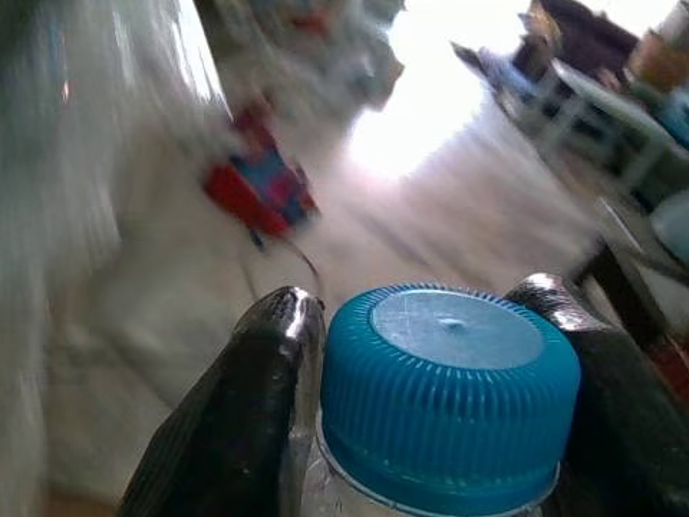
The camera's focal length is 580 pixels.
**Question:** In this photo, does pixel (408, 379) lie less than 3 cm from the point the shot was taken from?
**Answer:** Nope.

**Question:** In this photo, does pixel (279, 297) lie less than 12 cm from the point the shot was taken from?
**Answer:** Yep.

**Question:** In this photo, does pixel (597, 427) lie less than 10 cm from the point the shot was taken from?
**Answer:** Yep.

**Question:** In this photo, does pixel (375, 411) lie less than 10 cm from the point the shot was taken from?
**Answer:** Yep.

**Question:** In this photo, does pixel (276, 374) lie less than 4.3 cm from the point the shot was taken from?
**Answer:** Nope.

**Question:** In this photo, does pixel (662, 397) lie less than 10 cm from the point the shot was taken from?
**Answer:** Yep.

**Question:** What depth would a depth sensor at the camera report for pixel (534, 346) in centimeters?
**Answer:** About 6.7 cm.

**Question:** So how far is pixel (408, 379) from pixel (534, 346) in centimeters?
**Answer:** About 1.6 cm.

